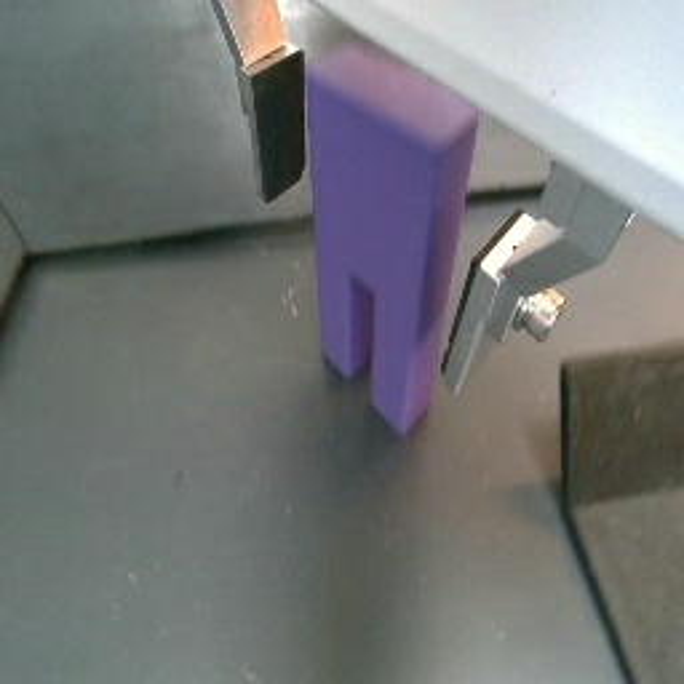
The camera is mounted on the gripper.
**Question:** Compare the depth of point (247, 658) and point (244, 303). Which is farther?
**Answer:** Point (244, 303).

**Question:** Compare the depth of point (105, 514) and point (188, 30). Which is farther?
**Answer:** Point (188, 30).

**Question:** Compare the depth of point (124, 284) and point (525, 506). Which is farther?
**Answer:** Point (124, 284).

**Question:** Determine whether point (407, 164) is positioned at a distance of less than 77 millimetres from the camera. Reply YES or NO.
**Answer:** NO.

